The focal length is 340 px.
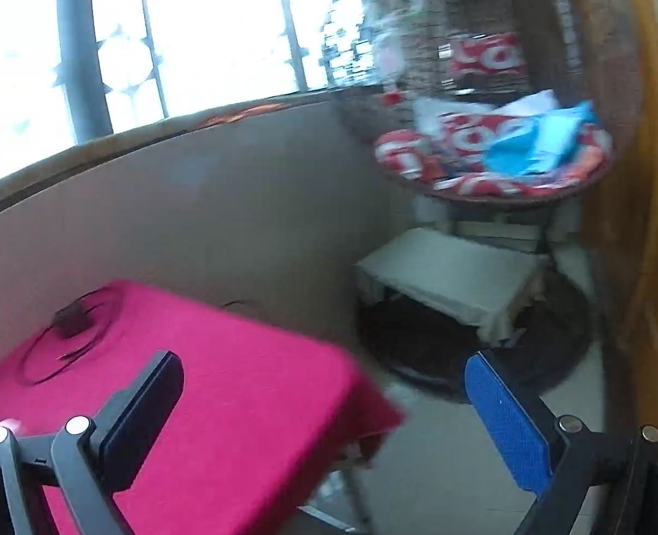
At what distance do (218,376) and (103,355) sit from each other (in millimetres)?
220

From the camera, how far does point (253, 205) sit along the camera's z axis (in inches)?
39.63

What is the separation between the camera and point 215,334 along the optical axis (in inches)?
15.73

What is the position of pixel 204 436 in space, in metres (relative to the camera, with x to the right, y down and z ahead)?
(-0.113, 0.156, 0.267)

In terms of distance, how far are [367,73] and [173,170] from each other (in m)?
0.802

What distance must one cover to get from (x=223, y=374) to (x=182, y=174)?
619 mm

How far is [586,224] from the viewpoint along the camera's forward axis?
1496mm

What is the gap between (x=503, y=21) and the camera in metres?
1.129

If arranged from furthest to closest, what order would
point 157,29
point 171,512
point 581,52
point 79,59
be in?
point 581,52 → point 157,29 → point 79,59 → point 171,512

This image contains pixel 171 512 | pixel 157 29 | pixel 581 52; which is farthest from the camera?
pixel 581 52

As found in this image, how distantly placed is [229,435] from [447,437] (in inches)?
33.39

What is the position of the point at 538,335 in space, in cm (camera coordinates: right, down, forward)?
(80.1, 26.8, 109.1)

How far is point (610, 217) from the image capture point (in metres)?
1.236

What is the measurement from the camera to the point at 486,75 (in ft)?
4.032

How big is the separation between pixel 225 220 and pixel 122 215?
0.318m

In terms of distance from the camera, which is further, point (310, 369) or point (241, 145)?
point (241, 145)

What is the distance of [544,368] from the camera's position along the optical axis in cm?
96.4

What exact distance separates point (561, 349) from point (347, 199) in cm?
110.7

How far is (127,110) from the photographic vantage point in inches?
30.09

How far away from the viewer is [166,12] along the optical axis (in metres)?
0.796

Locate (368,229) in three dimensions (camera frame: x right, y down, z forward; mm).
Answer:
(202, -191, 1699)

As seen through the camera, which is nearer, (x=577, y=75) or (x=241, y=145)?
(x=241, y=145)

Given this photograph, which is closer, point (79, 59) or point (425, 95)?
point (79, 59)
